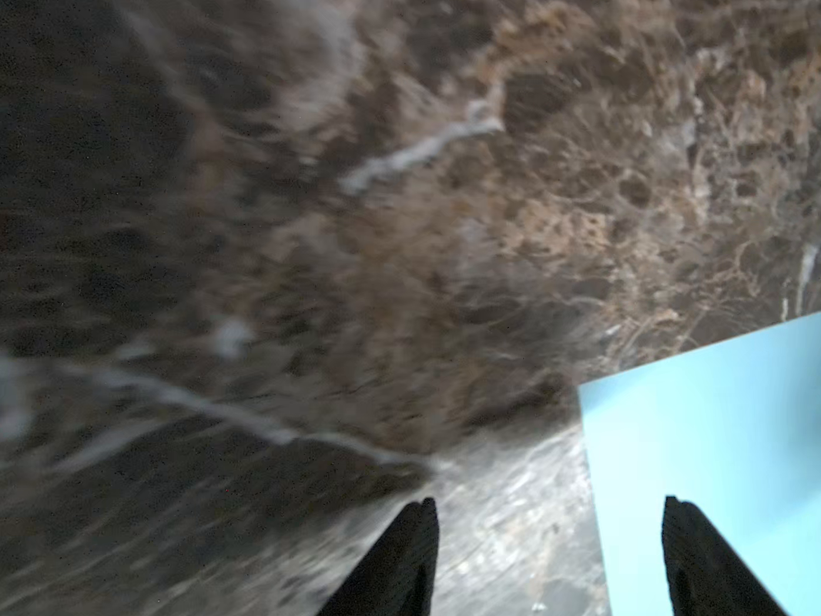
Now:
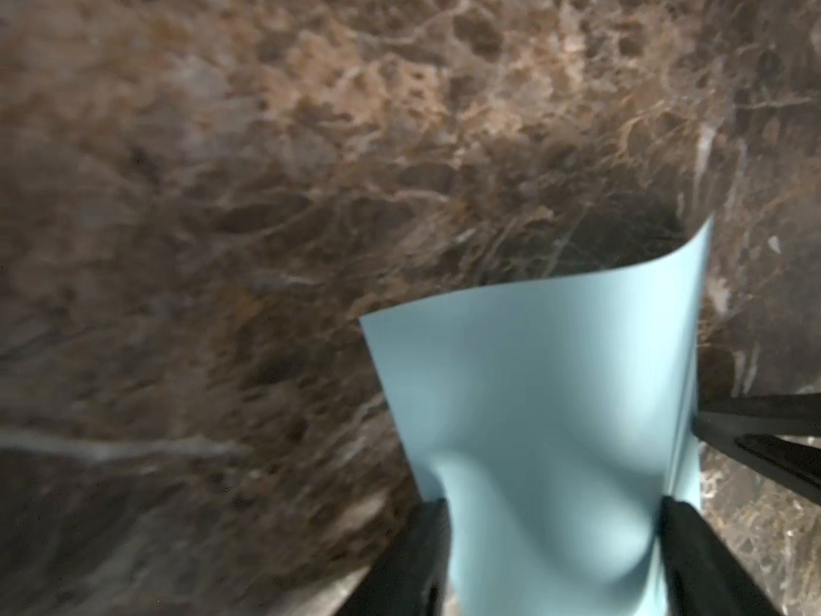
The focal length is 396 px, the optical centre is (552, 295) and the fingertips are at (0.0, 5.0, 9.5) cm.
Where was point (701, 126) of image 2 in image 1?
[806, 245]
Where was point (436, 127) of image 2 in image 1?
[601, 254]
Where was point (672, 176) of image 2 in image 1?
[778, 286]
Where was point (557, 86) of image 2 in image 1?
[687, 222]
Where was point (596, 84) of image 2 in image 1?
[717, 218]
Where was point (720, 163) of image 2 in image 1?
out of view
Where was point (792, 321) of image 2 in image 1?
out of view
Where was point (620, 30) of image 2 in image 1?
[738, 178]
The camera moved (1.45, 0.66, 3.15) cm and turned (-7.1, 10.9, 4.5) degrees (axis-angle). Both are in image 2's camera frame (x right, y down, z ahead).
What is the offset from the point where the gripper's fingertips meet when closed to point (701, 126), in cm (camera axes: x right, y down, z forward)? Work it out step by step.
In image 1: (806, 245)
Lens distortion: small, but non-square pixels can throw off triangulation
Depth ~ 11.5 cm
Right of the camera ~ 4.4 cm
Down from the camera ~ -4.6 cm
Offset = (right, down, depth) - fingertips = (4.4, -4.6, 11.5) - (0.0, 5.0, 9.5) = (4.4, -9.6, 2.0) cm
Between the fingers? no
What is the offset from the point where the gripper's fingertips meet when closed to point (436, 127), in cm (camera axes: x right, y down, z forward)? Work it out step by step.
In image 1: (601, 254)
Lens distortion: small
Without the rotation = (601, 254) rotated by (7.1, -10.9, -4.5) degrees = (520, 203)
Parallax in x = 520 - 436 = 84 px
Pixels from centre = 520 - 552 = -32 px
Depth = (focal length * move right - pixels from centre * move ahead) / parallax = (396 * 1.45 - (-32) * 3.15) / 84 = (574.2 - (-100.8)) / 84 = 675 / 84 = 8.0 cm
Right of the camera ~ -2.3 cm
Down from the camera ~ -3.2 cm
Offset = (right, down, depth) - fingertips = (-2.3, -3.2, 8.0) - (0.0, 5.0, 9.5) = (-2.3, -8.2, -1.5) cm
Between the fingers? no
